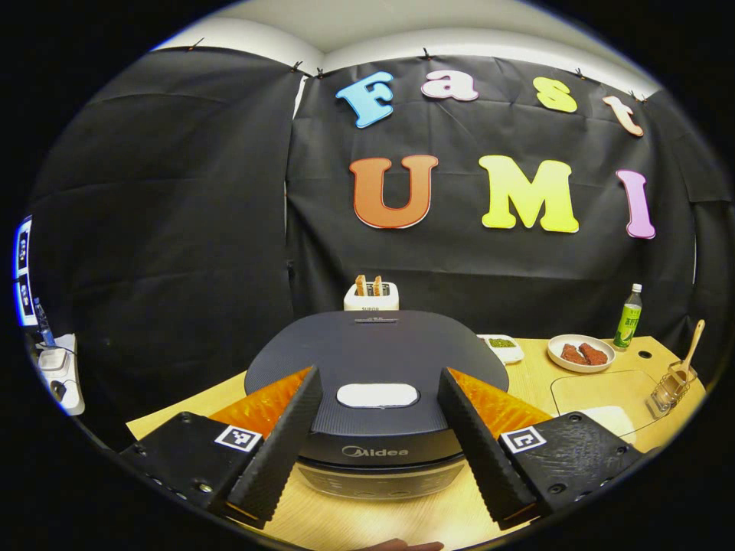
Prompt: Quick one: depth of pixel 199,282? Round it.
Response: 67cm

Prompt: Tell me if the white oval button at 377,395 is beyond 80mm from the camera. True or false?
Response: True

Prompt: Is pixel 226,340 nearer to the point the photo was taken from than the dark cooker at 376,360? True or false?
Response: False

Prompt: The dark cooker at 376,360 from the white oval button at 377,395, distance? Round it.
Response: 5cm

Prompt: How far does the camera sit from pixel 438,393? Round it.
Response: 14cm

